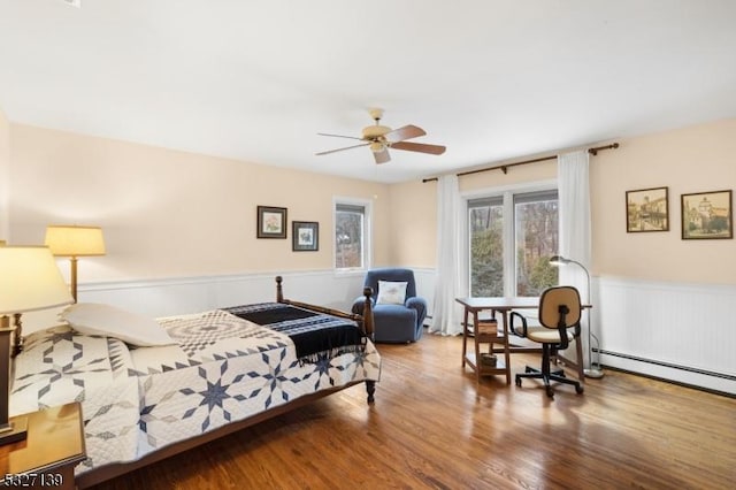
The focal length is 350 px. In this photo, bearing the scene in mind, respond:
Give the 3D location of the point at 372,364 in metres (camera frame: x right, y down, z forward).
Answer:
(0.03, 1.02, 2.97)

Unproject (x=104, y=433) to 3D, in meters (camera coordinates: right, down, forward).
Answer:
(-1.29, 0.92, 1.69)

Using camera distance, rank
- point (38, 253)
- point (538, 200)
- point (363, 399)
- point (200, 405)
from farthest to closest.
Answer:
point (538, 200)
point (363, 399)
point (200, 405)
point (38, 253)

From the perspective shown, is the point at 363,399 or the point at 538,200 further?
the point at 538,200

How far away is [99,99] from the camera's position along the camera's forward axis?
270cm

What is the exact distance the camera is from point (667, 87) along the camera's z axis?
2.54 metres

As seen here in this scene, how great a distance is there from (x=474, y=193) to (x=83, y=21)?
14.8 feet

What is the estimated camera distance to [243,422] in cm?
229

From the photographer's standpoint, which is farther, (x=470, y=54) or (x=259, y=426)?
(x=259, y=426)

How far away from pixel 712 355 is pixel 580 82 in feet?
9.28

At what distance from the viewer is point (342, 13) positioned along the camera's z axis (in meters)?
1.75

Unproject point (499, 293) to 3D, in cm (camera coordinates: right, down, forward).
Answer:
(188, 70, 493)

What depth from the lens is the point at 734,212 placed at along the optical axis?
10.1 feet

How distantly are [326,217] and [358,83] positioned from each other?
3.12 metres

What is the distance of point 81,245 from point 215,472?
229 cm

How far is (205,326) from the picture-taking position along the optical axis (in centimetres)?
282

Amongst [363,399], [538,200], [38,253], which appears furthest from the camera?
[538,200]

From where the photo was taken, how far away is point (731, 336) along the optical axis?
3.09 m

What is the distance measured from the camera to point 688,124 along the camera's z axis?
3.28 m

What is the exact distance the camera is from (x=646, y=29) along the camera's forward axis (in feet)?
6.13

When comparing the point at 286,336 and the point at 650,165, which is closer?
the point at 286,336

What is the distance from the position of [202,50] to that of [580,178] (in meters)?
3.88

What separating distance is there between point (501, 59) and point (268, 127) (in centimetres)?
215
